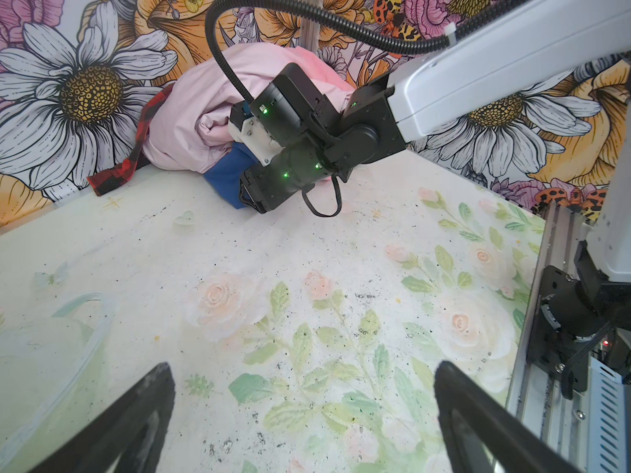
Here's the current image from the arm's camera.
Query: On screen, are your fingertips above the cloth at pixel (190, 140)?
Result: No.
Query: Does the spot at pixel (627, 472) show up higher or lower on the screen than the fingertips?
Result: Lower.
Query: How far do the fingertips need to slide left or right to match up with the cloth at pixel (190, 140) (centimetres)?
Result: Left: 18.7 cm.
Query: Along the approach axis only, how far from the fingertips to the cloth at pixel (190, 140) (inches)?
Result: 15.7 in.
